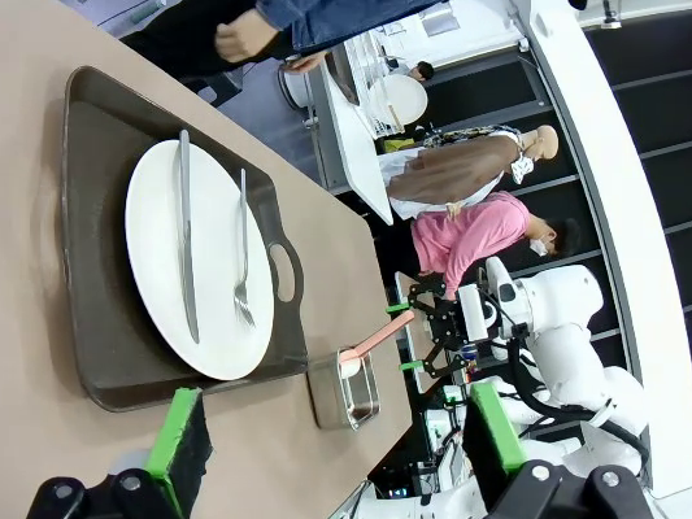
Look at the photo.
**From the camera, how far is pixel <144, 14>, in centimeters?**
174.5 cm

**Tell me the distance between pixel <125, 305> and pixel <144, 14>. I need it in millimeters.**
1905 mm

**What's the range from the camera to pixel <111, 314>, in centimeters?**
34.4 cm

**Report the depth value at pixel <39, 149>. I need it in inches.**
12.1 in

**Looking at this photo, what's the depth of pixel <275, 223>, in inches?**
26.5 in

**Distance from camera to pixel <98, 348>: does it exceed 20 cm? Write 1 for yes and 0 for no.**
1

